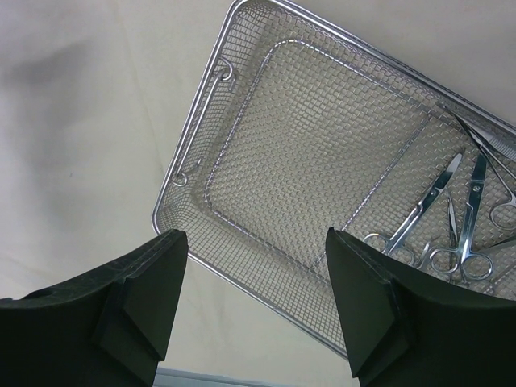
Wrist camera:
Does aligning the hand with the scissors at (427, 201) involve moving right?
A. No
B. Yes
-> B.
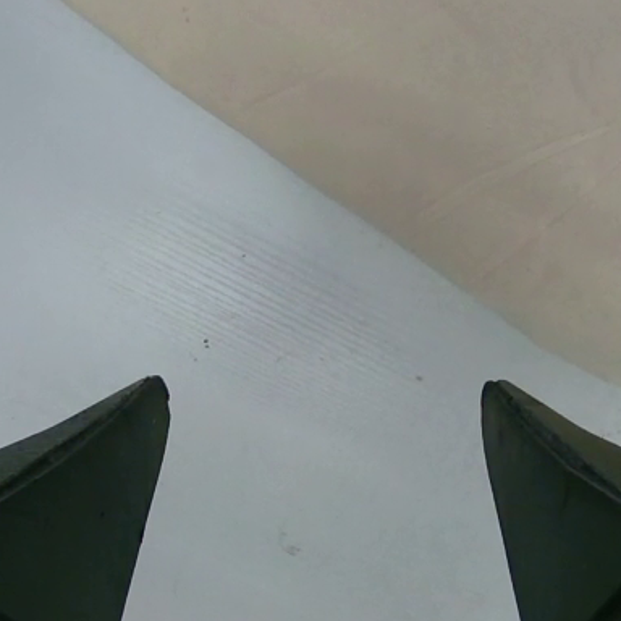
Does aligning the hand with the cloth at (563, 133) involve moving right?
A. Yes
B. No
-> A.
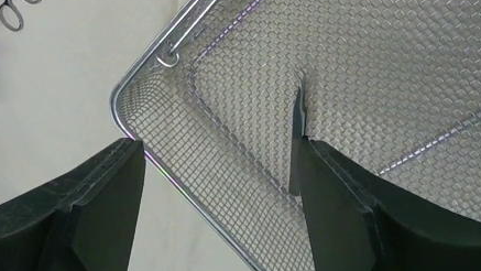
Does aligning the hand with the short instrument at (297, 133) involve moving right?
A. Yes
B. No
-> A.
